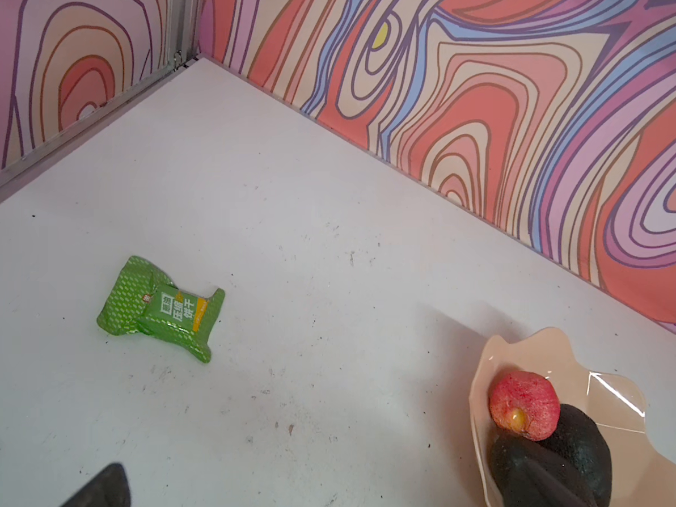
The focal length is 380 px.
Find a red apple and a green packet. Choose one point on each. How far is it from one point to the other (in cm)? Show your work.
Red apple: pixel (524, 405), depth ≈ 35.0 cm
Green packet: pixel (147, 306), depth ≈ 30.9 cm
Difference across the image ≈ 34.1 cm
Depth difference = 35.0 − 30.9 = 4.1 cm
Total distance = √(difference across the image² + depth difference²) = √(34.1² + 4.1²) = 34.3 cm
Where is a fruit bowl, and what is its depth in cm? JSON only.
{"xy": [660, 505], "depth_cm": 36.6}
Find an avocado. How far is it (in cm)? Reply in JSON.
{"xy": [578, 440], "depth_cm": 34.7}
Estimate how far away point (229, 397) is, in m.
0.310
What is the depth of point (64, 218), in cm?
34.4
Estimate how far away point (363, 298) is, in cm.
42.4
